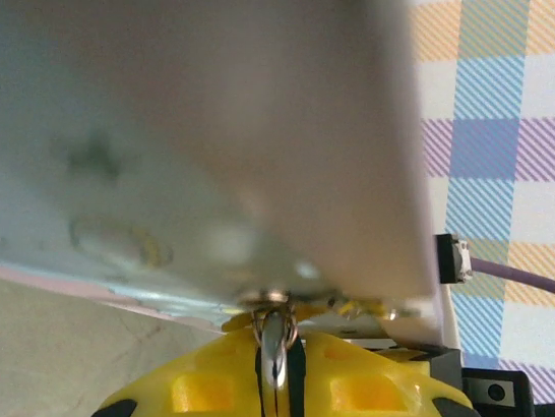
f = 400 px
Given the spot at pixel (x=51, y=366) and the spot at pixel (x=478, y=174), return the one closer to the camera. The spot at pixel (x=51, y=366).
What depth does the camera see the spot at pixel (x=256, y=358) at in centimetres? 7.8 centimetres.
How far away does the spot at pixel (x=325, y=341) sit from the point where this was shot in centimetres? 8.4 centimetres.
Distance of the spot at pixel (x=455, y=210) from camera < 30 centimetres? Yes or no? No.
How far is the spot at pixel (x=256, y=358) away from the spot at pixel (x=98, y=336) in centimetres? 7.1 centimetres.
